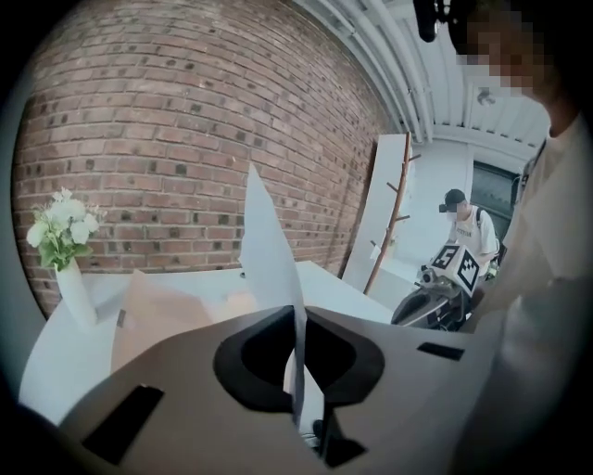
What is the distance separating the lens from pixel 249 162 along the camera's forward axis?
541 mm

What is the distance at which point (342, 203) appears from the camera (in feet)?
3.460

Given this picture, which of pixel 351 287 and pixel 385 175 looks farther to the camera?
pixel 385 175

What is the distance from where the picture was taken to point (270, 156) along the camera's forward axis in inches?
23.09

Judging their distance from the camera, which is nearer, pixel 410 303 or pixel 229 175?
pixel 410 303

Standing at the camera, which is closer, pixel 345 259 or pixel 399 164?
pixel 399 164

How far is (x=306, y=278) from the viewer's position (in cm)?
69.8

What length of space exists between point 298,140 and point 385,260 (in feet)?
4.524

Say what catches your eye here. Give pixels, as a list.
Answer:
- paper (268, 250)

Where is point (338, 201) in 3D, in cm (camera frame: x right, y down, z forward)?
(33.6, -26.5, 101.5)

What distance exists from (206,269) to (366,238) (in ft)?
3.964

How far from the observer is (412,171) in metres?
1.289

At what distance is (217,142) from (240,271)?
55.5 centimetres

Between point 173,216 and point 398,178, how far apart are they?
146.3 cm

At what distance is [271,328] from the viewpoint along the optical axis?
7.6cm

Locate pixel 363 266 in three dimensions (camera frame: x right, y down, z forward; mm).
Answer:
(625, 270, 1173)

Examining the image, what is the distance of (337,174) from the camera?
918mm

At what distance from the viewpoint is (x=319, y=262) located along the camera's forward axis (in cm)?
109.3
